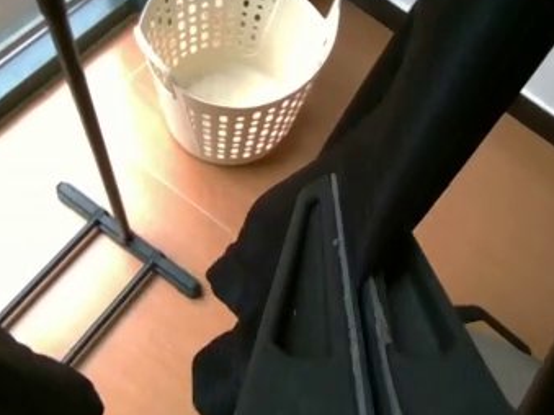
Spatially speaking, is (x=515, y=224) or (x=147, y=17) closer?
(x=147, y=17)

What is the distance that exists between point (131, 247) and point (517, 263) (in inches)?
37.07

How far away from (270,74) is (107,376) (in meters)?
0.83

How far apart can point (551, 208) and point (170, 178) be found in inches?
39.69

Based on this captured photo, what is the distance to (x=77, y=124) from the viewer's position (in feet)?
4.37

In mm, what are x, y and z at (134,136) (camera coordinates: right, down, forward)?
(-353, -178, 1338)

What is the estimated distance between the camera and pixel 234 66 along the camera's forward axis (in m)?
1.41

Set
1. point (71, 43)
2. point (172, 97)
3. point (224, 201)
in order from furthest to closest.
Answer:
point (224, 201), point (172, 97), point (71, 43)

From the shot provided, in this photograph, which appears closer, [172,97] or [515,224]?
[172,97]

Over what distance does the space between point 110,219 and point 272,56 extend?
0.57 metres

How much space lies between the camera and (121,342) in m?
1.13

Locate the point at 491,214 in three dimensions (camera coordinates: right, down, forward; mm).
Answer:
(564, 19, 1358)

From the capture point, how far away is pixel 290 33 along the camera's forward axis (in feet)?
4.21

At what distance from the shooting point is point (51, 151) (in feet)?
4.25

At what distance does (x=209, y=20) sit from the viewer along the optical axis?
1.29 metres

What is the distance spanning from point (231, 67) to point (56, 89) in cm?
44.6

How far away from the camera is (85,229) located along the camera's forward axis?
1.21m

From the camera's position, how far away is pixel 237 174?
4.334 ft

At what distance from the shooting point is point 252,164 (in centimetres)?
133.6

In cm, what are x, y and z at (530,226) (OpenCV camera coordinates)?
(67.0, 4.9, 135.7)

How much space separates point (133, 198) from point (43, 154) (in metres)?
0.25

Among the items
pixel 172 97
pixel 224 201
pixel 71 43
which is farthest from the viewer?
pixel 224 201
